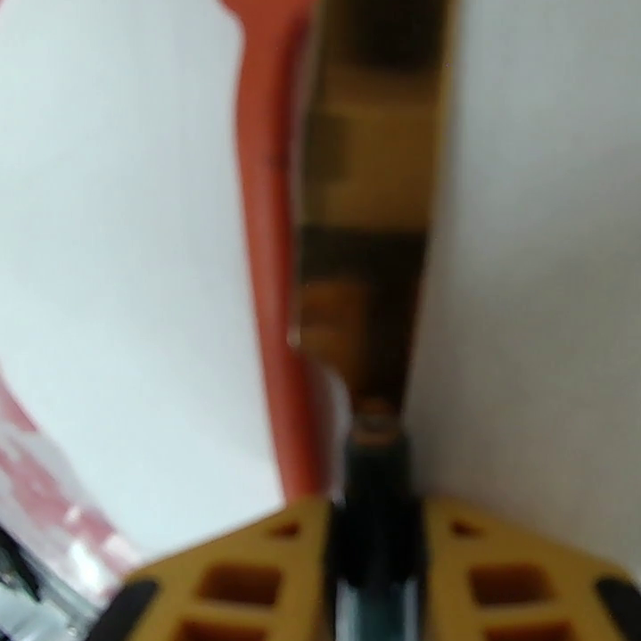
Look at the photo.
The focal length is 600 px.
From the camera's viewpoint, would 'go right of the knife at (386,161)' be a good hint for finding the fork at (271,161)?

no

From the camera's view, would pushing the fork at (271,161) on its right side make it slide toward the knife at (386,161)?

no

